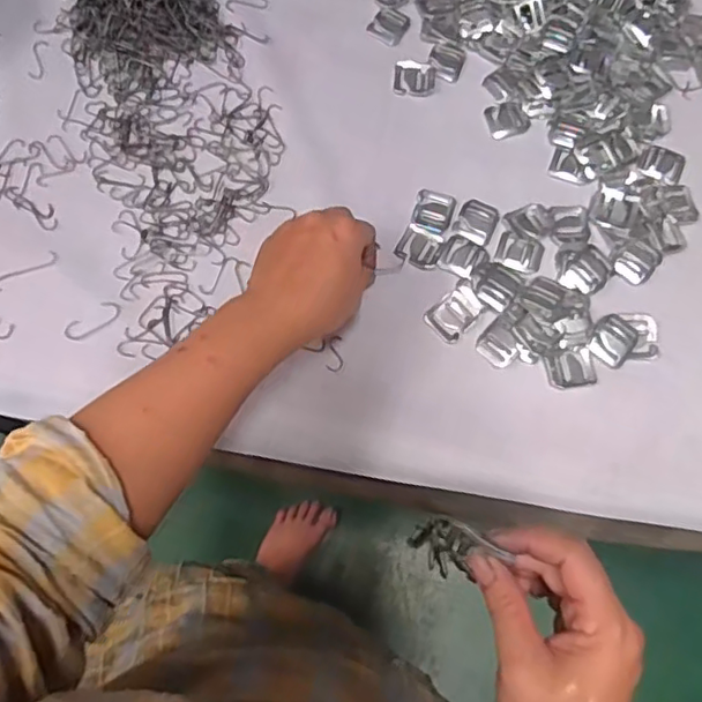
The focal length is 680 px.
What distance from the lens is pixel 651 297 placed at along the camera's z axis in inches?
20.00

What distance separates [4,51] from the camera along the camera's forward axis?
56.3 cm

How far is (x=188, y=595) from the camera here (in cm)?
50.6

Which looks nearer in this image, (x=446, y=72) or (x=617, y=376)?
(x=617, y=376)

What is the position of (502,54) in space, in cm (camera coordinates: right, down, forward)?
(13.1, -25.5, 56.6)

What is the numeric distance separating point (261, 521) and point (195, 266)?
78.3 cm

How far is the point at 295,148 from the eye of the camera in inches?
21.36

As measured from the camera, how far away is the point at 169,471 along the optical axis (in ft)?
1.190

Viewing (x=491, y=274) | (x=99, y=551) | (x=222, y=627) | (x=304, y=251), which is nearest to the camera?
(x=99, y=551)

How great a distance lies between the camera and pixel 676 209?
0.525m

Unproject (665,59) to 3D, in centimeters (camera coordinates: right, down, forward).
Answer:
(27.2, -25.2, 56.5)

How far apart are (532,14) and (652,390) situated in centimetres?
32.9

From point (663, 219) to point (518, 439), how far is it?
210 millimetres

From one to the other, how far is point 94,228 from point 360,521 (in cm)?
83.9

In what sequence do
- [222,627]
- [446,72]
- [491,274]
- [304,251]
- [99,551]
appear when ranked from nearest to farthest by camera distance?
[99,551] → [304,251] → [222,627] → [491,274] → [446,72]

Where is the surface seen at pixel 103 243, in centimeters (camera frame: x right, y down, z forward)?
(-19.0, -8.3, 51.7)

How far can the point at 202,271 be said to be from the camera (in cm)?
51.4

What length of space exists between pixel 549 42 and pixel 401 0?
0.445 feet

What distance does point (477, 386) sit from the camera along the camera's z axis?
49.7 cm

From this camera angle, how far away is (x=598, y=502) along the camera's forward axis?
471 millimetres

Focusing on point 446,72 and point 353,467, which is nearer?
point 353,467

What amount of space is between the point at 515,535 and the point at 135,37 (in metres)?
0.492

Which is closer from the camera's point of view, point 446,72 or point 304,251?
point 304,251
